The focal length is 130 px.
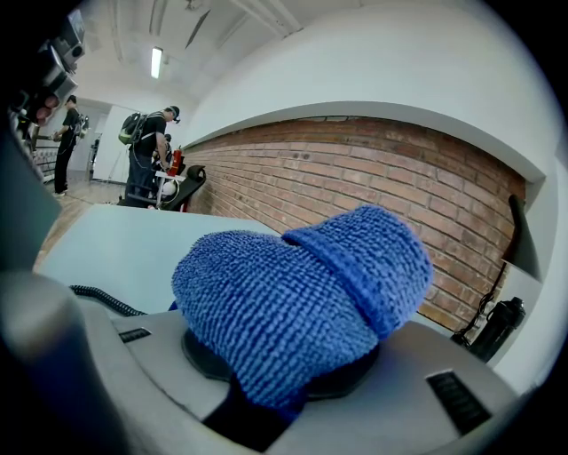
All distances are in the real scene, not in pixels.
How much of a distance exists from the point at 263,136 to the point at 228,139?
653 mm

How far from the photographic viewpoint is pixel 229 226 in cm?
58.0

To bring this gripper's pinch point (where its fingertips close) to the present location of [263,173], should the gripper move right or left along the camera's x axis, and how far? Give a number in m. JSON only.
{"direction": "left", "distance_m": 0.138}

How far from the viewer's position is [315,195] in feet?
2.033

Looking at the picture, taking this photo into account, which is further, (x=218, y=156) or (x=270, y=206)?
(x=218, y=156)

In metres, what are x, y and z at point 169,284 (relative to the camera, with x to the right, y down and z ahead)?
(-0.198, 0.100, 0.177)

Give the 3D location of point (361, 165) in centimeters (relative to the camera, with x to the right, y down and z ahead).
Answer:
(32.6, -25.6, 49.4)

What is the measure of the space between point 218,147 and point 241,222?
1324 mm

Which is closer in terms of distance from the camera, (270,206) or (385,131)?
(385,131)

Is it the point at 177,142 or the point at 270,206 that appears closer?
the point at 270,206

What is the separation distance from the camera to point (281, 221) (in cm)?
73.1

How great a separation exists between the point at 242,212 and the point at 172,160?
5.627 feet

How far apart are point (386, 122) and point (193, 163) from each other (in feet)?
9.215

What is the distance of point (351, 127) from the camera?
0.517 meters

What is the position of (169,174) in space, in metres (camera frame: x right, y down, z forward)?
(-1.745, -0.787, 1.601)

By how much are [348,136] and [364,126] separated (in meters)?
0.090

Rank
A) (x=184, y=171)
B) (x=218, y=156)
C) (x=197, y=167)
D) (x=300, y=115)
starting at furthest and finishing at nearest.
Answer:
(x=184, y=171) > (x=218, y=156) > (x=197, y=167) > (x=300, y=115)

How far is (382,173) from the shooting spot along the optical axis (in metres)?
0.442

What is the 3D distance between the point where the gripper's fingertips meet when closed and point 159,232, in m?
0.404

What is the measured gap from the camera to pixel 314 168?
0.631 meters

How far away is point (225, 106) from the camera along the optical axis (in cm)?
117.3

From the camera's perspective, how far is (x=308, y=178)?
25.56 inches

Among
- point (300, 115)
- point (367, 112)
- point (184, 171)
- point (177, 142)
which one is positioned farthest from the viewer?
point (177, 142)

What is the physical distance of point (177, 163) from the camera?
1610 millimetres

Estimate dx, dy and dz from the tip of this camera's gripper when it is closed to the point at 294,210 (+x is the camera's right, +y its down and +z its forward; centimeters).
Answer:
(5.7, -13.6, 58.0)

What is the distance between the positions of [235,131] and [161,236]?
54.30 inches
